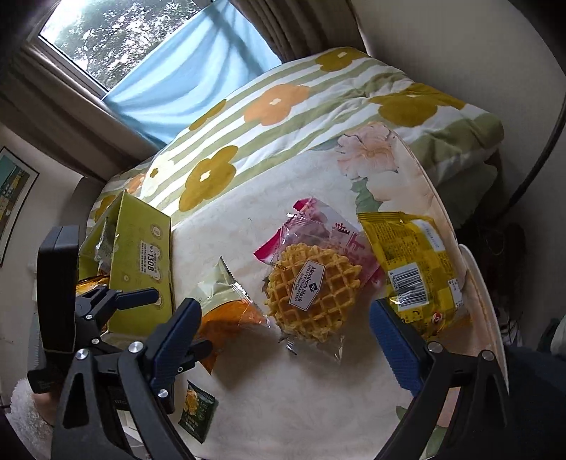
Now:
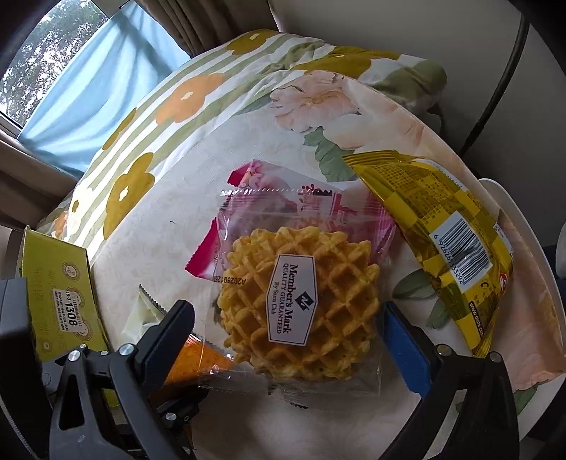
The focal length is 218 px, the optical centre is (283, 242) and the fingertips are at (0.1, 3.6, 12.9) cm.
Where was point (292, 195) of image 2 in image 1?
[328, 227]
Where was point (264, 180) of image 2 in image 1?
[314, 213]
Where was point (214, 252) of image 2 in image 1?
[274, 248]
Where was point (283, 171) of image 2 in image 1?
[328, 209]
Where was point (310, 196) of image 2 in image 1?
[337, 231]
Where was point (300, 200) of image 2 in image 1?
[331, 231]
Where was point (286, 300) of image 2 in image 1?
[304, 284]
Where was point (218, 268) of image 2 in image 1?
[274, 258]
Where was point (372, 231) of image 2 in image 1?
[373, 261]
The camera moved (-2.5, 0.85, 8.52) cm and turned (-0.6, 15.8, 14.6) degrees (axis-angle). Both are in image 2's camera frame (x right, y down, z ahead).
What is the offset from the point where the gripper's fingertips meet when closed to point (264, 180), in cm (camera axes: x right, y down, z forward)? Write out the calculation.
In image 1: (314, 213)
Lens distortion: small
Without the rotation = (314, 213) rotated by (0.6, -15.8, -14.6) degrees = (245, 211)
Shift in y = 211 - 180 = 31 px
Pixels from centre = 211 - 242 = -31 px
Depth = (focal length * move down - pixels from centre * move ahead) / shift = (218 * 0.85 - (-31) * 8.52) / 31 = (185.3 - (-264.12)) / 31 = 449.42 / 31 = 14.5 cm
Right of the camera = (x - centre x) * depth / focal length = (264 - 283) * 14.5 / 218 = -1.3 cm
Down from the camera = (y - centre y) * depth / focal length = (180 - 242) * 14.5 / 218 = -4.1 cm
From the fingertips = (right, down, depth) - fingertips = (-1.3, -4.1, 14.5) - (0.1, 3.6, 12.9) = (-1.4, -7.7, 1.6) cm
If I closed now, would that point be between the fingertips? no
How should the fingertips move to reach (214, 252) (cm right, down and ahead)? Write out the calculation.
In image 1: (274, 248)
Lens distortion: small
Without the rotation = (274, 248) rotated by (0.6, -15.8, -14.6) degrees = (214, 256)
Shift in y = 256 - 252 = 4 px, too small to triangulate
Depth by eye: about 13.9 cm
Right of the camera: about -4.6 cm
Down from the camera: about 0.7 cm
From the fingertips = (right, down, depth) - fingertips = (-4.6, 0.7, 13.9) - (0.1, 3.6, 12.9) = (-4.7, -2.9, 1.0) cm
If I closed now, would that point be between the fingertips? no
